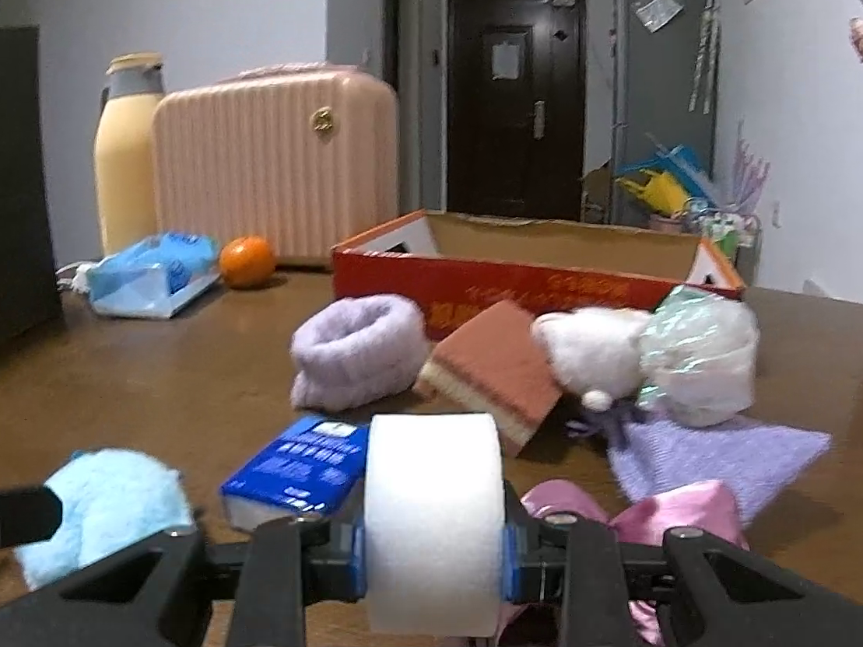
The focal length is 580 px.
Prompt: between the pink satin scrunchie at pixel [706, 506] and the white tape roll at pixel [433, 499] which is further from camera
Response: pink satin scrunchie

Prompt: width of the white tape roll at pixel [433, 499] (cm)? Round it. Digits only.
Response: 3

Prompt: What's farther from the viewpoint: the lilac towelling wristband at pixel [360, 351] or the lilac cloth at pixel [654, 453]?
Response: lilac towelling wristband

Prompt: Quick one: depth of the blue tissue pack at pixel [308, 467] (cm)? Round it. Digits only.
Response: 25

